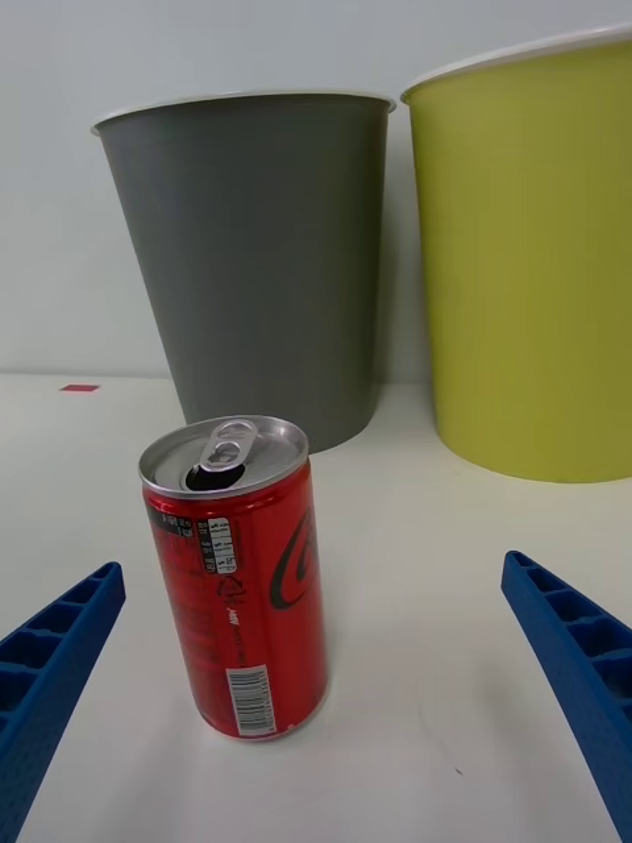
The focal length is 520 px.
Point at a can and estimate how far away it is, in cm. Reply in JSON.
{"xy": [233, 524], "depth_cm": 14.1}
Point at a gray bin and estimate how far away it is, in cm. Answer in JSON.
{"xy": [257, 253], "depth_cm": 31.3}
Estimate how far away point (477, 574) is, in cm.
25.0
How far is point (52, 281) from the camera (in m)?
0.581
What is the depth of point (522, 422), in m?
0.312
